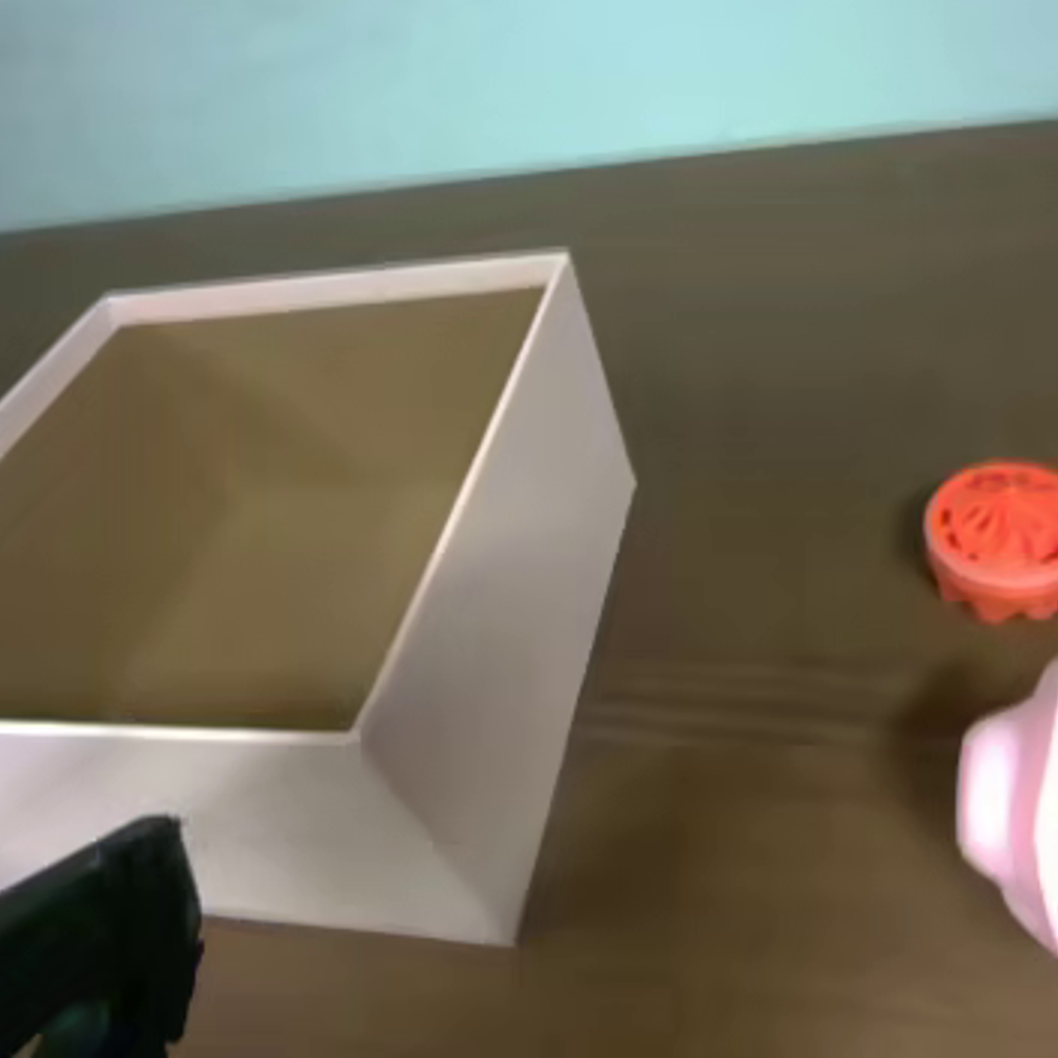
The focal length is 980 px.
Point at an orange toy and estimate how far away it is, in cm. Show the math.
Position in the image: (1011, 521)
Edge pixels: (1009, 464), (1009, 614)
Span in the image = 614 - 464 = 150 px
Actual span ≈ 5.0 cm
Distance = focal length × actual span / span in the image = 980 × 5.0 / 150 = 32.7 cm
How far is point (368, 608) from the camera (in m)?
0.362
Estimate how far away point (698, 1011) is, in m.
0.244
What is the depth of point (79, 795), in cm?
23.3
